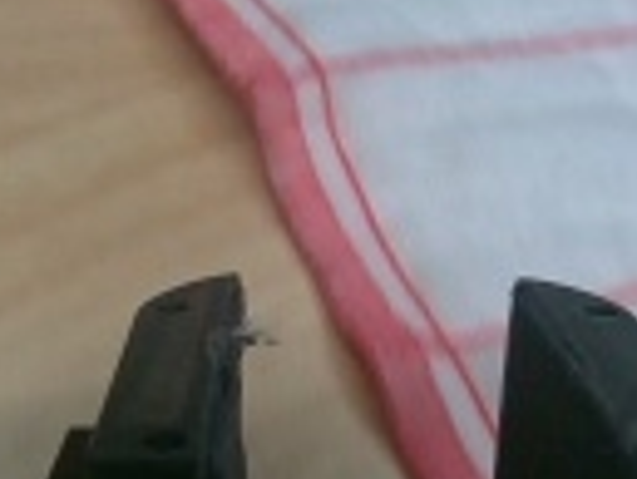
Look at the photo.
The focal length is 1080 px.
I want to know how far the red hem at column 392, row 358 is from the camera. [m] 0.141
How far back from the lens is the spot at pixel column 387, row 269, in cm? 15.1
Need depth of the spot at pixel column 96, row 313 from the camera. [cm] 13.8
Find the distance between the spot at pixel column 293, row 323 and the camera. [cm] 14.2
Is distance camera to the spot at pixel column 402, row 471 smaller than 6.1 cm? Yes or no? no
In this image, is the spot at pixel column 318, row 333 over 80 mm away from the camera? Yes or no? yes
